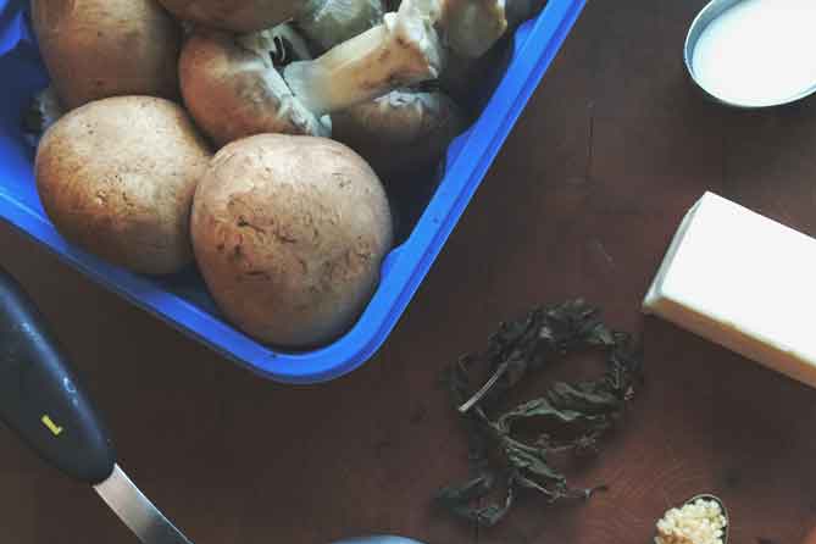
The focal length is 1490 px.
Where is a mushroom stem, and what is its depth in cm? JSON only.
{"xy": [368, 65], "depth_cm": 34.3}
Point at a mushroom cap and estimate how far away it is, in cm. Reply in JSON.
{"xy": [290, 237], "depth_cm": 33.3}
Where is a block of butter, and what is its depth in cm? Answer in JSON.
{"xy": [777, 295], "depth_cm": 38.4}
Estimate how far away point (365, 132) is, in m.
0.360
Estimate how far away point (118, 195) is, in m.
0.334
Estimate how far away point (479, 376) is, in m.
0.407
